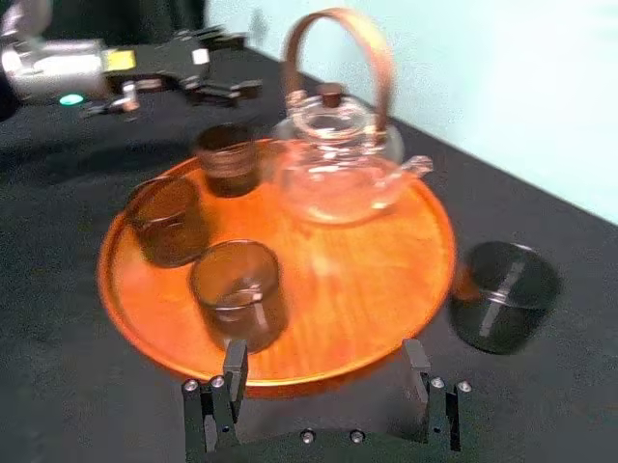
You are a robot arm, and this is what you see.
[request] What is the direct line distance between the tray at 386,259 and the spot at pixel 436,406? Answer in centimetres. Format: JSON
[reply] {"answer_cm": 21.0}
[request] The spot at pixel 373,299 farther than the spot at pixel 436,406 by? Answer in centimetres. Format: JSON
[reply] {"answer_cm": 17.1}
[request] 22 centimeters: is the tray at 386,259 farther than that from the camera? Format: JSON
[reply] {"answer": true}
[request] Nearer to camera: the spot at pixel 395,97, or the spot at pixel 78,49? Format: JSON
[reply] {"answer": "spot at pixel 78,49"}
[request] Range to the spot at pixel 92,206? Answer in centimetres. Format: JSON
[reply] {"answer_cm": 43.1}
